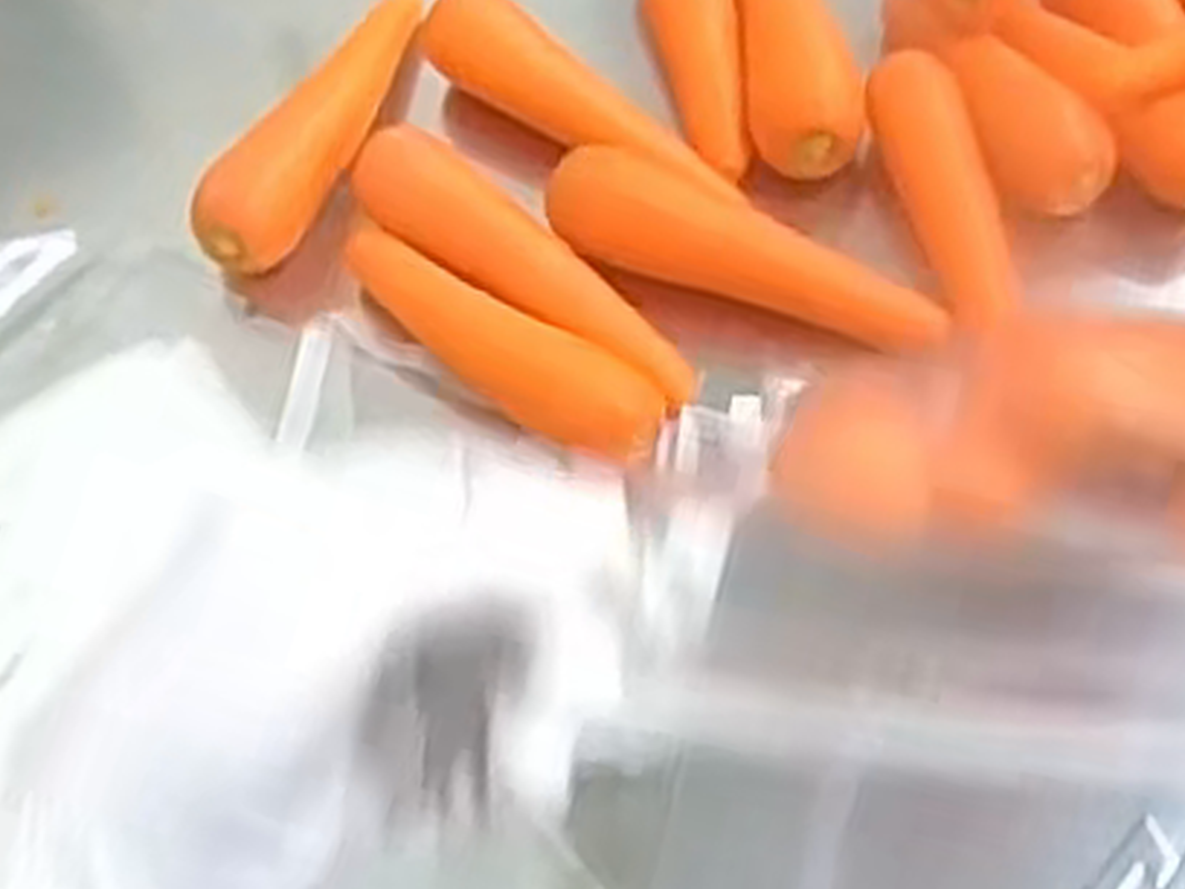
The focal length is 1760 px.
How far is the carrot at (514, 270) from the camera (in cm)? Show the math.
Edge pixels: (356, 161), (695, 375)
True size ≈ 16.1 cm
Size in the image = √((695 - 356)² + (375 - 161)²) = 401 px
Distance = focal length × true size / size in the image = 1760 × 16.1 / 401 = 70.7 cm
